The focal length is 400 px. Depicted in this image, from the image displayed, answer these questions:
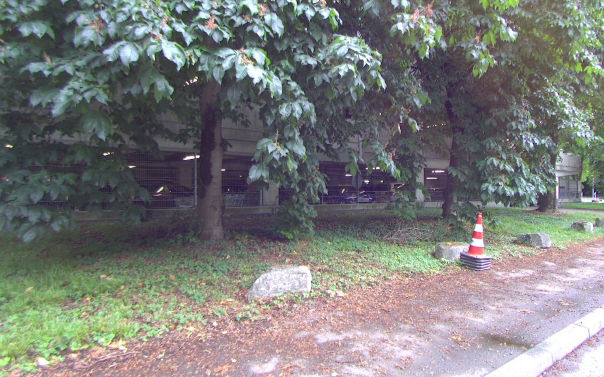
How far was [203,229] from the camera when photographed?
23.3ft

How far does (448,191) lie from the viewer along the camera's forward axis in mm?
12026

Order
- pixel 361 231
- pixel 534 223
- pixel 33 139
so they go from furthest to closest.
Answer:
pixel 534 223 → pixel 361 231 → pixel 33 139

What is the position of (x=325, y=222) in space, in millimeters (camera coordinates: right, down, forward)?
(678, 905, 11146)

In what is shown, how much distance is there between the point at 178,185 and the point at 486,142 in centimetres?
797

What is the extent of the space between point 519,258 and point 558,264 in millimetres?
658

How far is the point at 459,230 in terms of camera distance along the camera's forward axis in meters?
9.15

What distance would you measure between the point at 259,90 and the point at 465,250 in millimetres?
5107

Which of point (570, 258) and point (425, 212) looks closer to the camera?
point (570, 258)

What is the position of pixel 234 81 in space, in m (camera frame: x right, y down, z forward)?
(-0.56, -0.85, 3.38)

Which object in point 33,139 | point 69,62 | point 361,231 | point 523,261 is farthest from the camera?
point 361,231

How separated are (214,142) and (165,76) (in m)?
3.59

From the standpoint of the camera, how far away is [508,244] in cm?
921

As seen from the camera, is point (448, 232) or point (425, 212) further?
point (425, 212)

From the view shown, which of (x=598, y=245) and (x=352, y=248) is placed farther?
(x=598, y=245)

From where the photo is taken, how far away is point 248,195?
12.9m

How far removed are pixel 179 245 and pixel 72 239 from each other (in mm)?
1995

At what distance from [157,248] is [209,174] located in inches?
58.7

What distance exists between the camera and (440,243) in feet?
24.6

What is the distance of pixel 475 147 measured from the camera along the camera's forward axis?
27.8 ft

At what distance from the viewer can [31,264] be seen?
205 inches

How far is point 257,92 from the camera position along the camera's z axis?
3.39 m

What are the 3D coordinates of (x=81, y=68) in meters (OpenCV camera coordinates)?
(-1.83, -0.97, 3.46)
